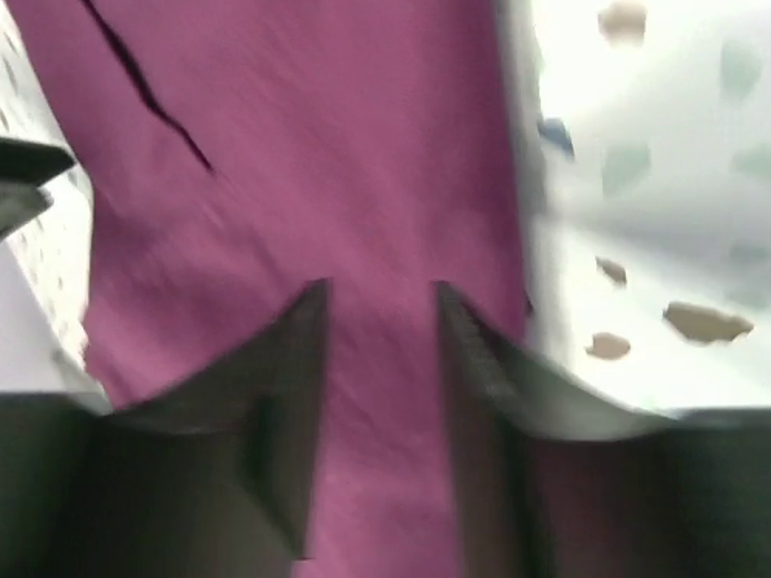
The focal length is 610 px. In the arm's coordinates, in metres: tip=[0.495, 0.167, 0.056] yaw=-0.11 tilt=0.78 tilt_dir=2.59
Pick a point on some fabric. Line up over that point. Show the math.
Fabric: at (258, 11)
Spot straight below the gripper: (473, 228)
Gap right in the picture ≈ -0.089 m
Gap up in the picture ≈ 0.047 m
Picture right, in the arm's axes = (cos(yaw), sin(yaw)) = (cos(-0.11), sin(-0.11)) = (0.994, -0.110)
Picture up, in the arm's axes = (-sin(yaw), cos(yaw)) = (0.110, 0.994)
Move = gap right · picture right + gap up · picture up = -0.089 · (0.994, -0.110) + 0.047 · (0.110, 0.994) = (-0.083, 0.057) m
New position = tip + move = (0.495, 0.167) + (-0.083, 0.057) = (0.412, 0.224) m
Distance to move = √((-0.083)² + 0.057²) = 0.101 m
Lined up before moving (within 0.02 m)? 0.101 ≥ 0.02, so no
